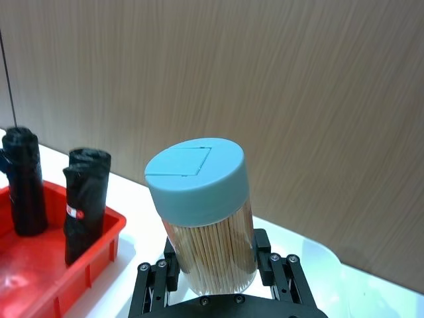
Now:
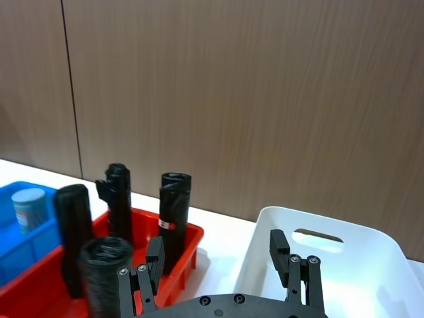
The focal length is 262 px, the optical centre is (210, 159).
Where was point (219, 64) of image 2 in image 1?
[176, 16]
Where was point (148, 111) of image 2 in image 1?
[89, 65]
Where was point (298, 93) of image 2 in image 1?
[266, 68]
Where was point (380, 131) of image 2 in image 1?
[354, 129]
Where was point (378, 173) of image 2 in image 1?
[343, 176]
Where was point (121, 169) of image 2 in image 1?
[23, 136]
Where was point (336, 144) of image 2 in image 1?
[302, 137]
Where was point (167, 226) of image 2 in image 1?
[74, 214]
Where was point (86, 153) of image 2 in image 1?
[20, 105]
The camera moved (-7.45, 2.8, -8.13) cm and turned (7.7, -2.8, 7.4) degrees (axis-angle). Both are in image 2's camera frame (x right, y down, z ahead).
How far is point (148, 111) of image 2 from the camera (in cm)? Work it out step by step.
Same point in image 1: (89, 65)
Lens distortion: small
Without the rotation = (89, 65) rotated by (-7.7, 2.8, -7.4) degrees = (100, 119)
Shift in x = 100 - 148 = -48 px
Pixels from centre = 100 - 210 = -110 px
Depth = (focal length * move right - pixels from centre * move ahead) / shift = (262 * (-7.45) - (-110) * (-8.13)) / (-48) = (-1951.9 - 894.3) / (-48) = -2846.2 / (-48) = 59.3 cm
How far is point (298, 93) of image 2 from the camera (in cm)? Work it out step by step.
Same point in image 1: (266, 68)
Lens distortion: small
Without the rotation = (266, 68) rotated by (-7.7, 2.8, -7.4) degrees = (267, 98)
Shift in x = 267 - 298 = -31 px
Pixels from centre = 267 - 210 = 57 px
Depth = (focal length * move right - pixels from centre * move ahead) / shift = (262 * (-7.45) - 57 * (-8.13)) / (-31) = (-1951.9 - (-463.41)) / (-31) = -1488.49 / (-31) = 48.0 cm
